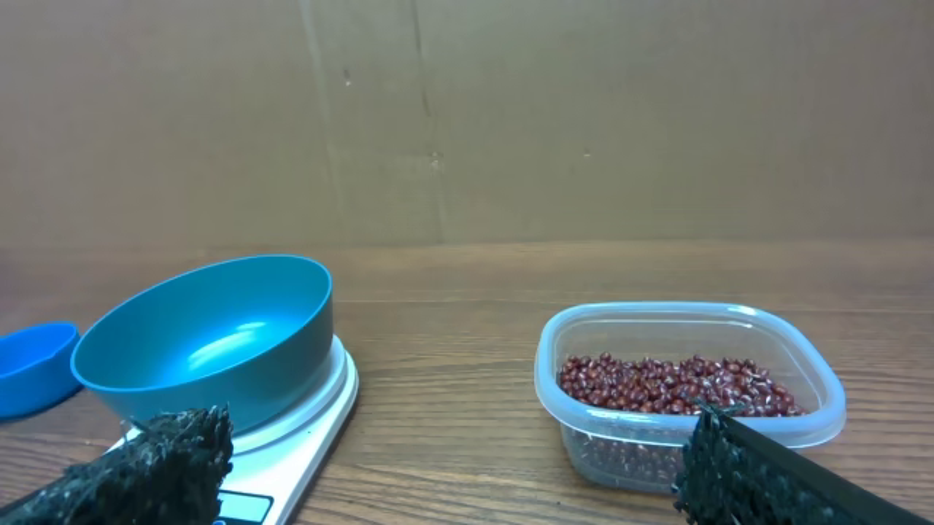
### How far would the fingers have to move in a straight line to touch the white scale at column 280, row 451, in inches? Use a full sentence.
The white scale at column 280, row 451 lies roughly 10.4 in from the fingertips.

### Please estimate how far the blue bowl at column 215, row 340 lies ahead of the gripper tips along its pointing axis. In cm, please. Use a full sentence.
The forward offset of the blue bowl at column 215, row 340 from the gripper's fingertips along the gripper's axis is 25.8 cm.

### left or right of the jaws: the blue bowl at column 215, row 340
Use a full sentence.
Measured against the claw, the blue bowl at column 215, row 340 lies left.

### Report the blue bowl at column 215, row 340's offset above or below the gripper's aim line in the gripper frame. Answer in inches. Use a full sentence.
In gripper coordinates, the vertical correction needed to align with the blue bowl at column 215, row 340 is 6.1 in down.

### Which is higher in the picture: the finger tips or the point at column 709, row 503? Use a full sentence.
The finger tips are higher in the picture.

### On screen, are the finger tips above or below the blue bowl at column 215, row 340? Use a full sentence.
In the photo, the finger tips are below the blue bowl at column 215, row 340.

